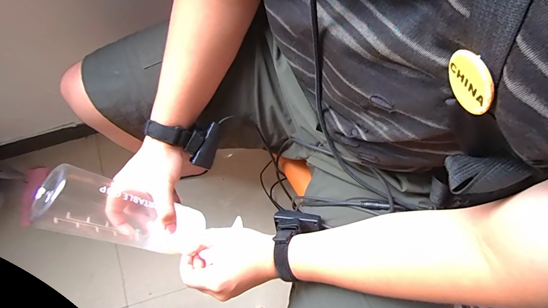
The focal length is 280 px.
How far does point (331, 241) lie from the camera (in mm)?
361

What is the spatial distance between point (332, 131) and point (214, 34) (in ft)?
0.615

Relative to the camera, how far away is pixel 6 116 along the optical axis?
0.810 meters

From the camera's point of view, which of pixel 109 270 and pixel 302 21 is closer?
pixel 302 21

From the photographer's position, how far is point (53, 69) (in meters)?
0.760

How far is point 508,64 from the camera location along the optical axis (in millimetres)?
154

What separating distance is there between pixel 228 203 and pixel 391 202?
116.7cm

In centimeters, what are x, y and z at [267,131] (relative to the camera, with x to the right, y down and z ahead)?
(-1.1, -3.7, 46.4)

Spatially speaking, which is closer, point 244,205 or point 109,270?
point 109,270

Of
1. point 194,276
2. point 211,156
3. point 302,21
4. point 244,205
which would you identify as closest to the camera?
point 302,21

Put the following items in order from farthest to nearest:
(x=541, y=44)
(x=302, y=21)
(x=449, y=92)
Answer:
(x=302, y=21), (x=449, y=92), (x=541, y=44)

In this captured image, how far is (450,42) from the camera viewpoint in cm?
18.9

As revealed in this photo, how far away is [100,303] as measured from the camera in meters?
0.897

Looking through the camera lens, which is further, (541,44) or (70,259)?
(70,259)

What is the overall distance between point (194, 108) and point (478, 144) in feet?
1.063

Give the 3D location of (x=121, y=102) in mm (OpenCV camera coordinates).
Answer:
(-228, -77, 425)

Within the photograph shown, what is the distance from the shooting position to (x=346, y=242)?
1.154 feet

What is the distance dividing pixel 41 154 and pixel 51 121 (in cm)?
21.0

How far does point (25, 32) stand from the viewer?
2.069ft

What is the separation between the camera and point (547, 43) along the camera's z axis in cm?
13.5

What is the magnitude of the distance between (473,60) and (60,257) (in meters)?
1.172

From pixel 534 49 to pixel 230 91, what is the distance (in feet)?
1.134

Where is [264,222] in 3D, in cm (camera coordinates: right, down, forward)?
(-4.8, 34.5, 142.5)
